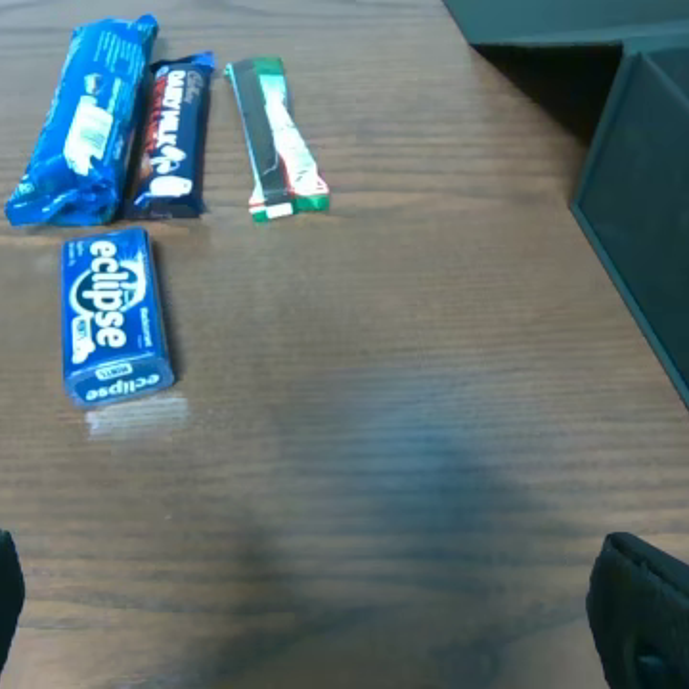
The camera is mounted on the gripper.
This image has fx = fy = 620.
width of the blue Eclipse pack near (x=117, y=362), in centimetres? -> That'd be about 3.7 centimetres.
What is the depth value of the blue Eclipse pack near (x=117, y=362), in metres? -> Estimated at 0.234 metres.
